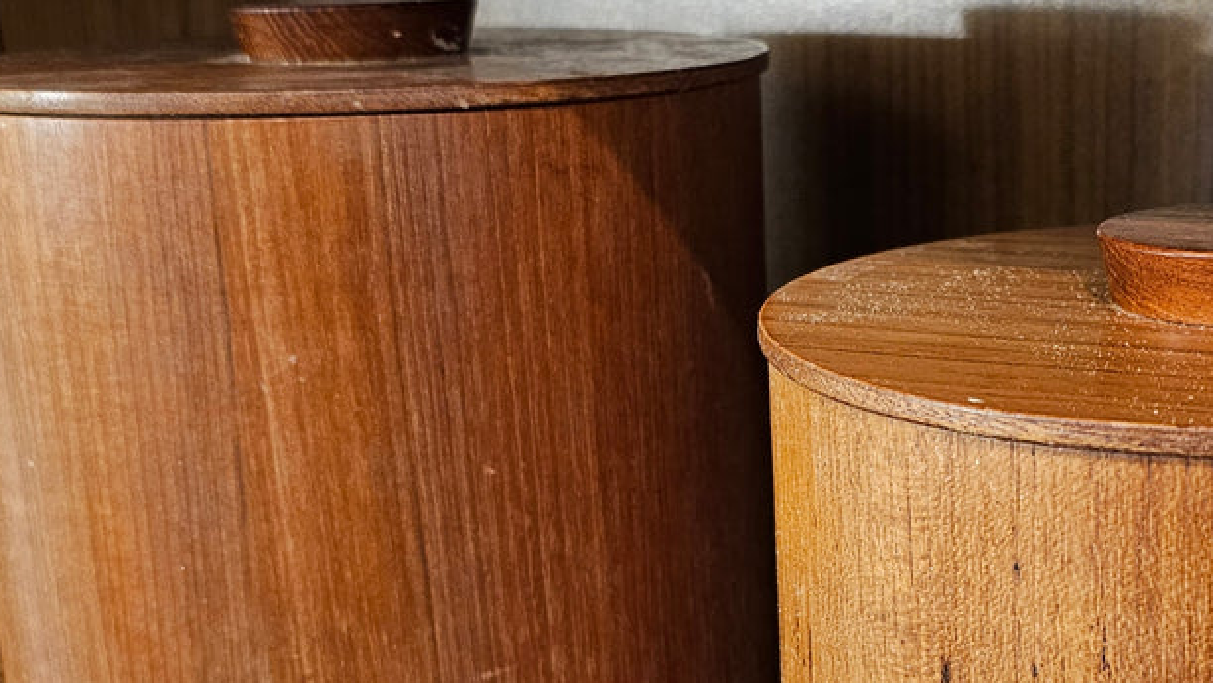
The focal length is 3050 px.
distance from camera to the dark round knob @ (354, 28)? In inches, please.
roughly 23.4 inches
